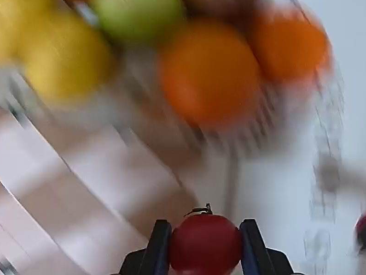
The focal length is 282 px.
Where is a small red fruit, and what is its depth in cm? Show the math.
Location: (204, 250)
Edges: (177, 225), (231, 272)
Size in the image = √((231 − 177)² + (272 − 225)²) = 72 px
Physical size ≈ 3.0 cm
Distance from the camera = focal length × physical size / size in the image = 282 × 3.0 / 72 = 11.8 cm
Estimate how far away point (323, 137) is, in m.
0.23
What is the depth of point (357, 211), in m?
0.23
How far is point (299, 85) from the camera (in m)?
0.18
